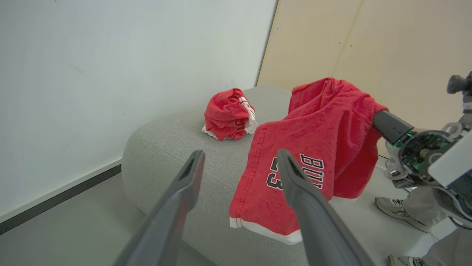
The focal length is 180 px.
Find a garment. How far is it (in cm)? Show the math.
Position in the image: (230, 113)
Edge pixels: (220, 92), (233, 138)
Span in the image = sqrt((233 - 220)^2 + (138 - 92)^2) = 48 px
Real span ≈ 12.0 cm
Depth = focal length * real span / span in the image = 180 * 12.0 / 48 = 45.0 cm
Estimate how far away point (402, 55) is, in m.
1.156
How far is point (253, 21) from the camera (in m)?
1.221
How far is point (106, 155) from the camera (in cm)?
67.8
